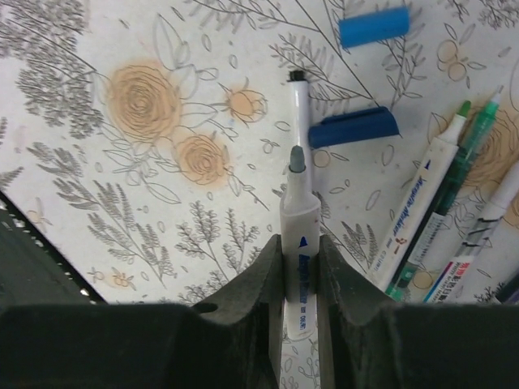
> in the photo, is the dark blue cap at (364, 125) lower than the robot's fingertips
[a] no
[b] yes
a
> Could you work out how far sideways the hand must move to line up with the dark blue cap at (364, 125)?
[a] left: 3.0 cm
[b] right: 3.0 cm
b
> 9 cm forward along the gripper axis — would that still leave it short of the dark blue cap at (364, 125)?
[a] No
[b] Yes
a
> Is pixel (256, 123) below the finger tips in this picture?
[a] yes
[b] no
b
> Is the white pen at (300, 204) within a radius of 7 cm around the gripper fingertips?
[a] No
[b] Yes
b
